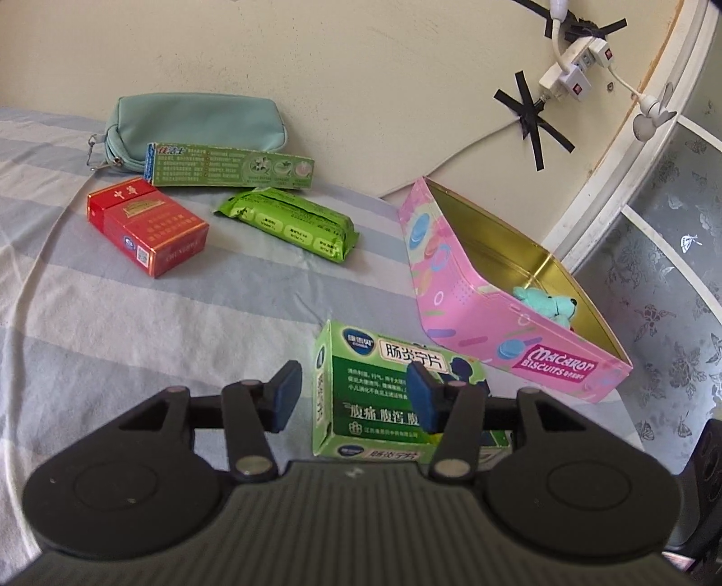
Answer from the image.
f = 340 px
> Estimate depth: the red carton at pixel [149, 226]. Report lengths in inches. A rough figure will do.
8 inches.
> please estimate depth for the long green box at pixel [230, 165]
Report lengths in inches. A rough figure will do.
12 inches.
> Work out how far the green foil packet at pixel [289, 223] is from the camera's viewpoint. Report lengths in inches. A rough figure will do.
11 inches.
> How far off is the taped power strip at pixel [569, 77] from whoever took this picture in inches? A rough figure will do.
14 inches.
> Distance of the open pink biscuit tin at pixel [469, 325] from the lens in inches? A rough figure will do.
10 inches.
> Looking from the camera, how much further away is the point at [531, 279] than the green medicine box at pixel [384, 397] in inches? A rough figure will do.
16 inches.
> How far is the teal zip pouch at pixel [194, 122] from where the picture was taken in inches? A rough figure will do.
12 inches.
